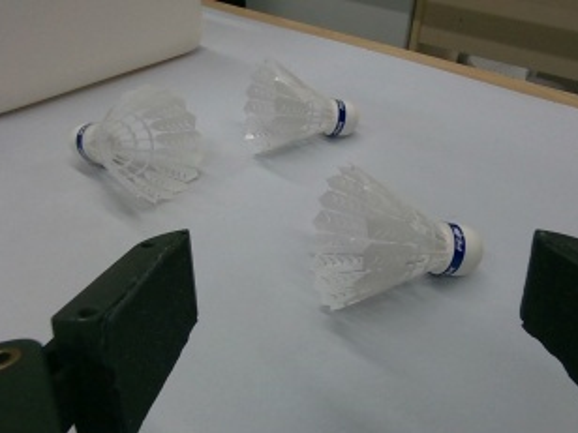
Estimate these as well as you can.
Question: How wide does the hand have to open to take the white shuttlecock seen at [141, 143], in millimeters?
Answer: 60 millimeters

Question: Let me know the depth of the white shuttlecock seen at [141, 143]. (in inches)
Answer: 9.5 inches

